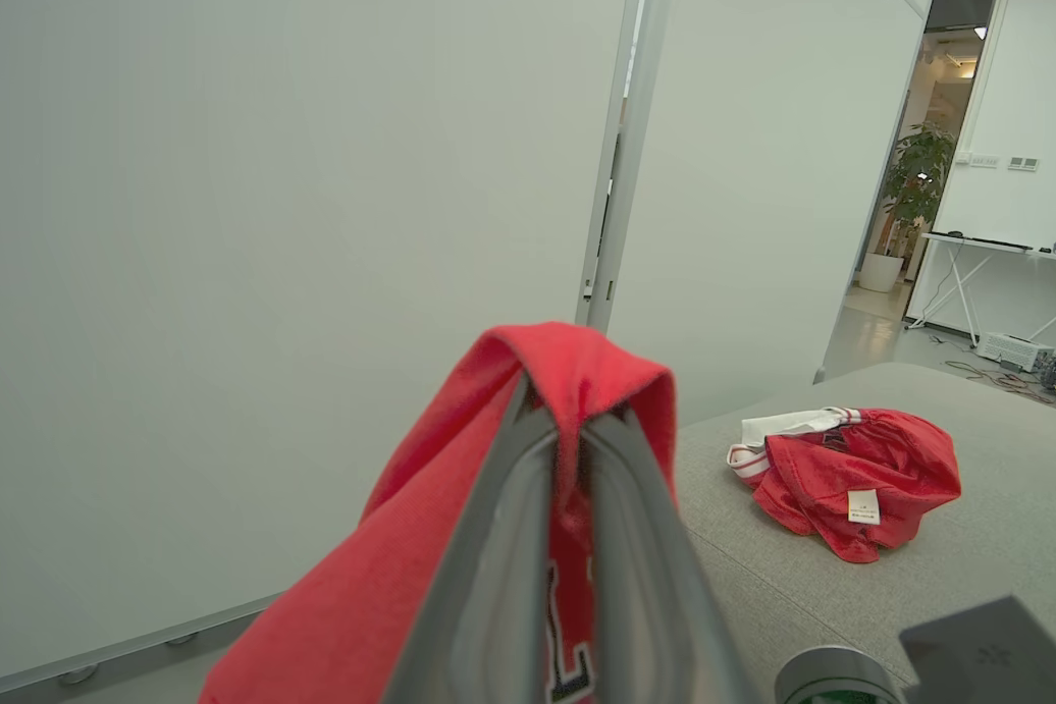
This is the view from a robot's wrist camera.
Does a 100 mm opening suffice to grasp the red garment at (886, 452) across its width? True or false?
False.
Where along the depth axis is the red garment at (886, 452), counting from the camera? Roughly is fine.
478 mm, roughly.
